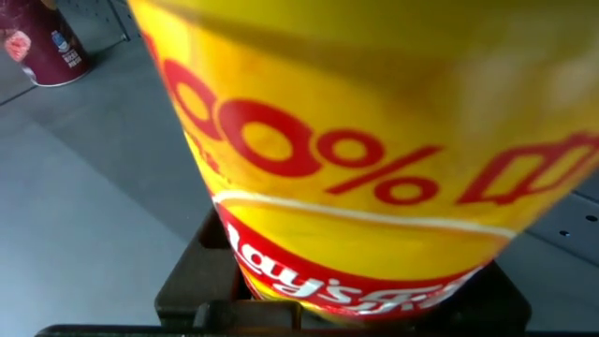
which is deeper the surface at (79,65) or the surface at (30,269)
the surface at (79,65)
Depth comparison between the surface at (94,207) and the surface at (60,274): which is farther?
the surface at (94,207)
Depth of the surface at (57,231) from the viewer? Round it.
roughly 24 cm
